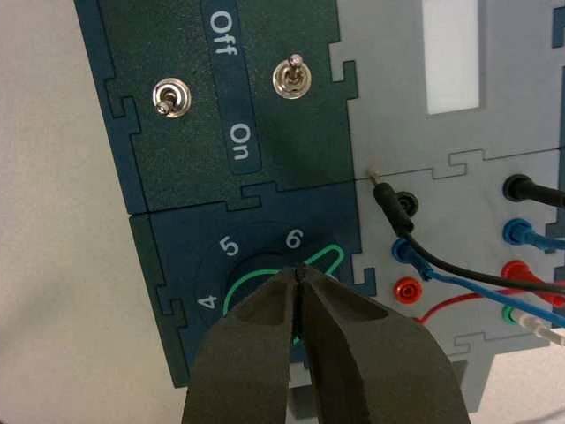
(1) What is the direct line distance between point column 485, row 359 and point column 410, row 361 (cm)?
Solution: 17.3
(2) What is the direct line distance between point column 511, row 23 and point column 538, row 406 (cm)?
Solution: 32.8
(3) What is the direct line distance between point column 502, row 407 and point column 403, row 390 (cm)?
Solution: 34.0
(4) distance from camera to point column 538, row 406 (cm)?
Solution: 33.2
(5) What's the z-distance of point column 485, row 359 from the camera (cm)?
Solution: 21.0
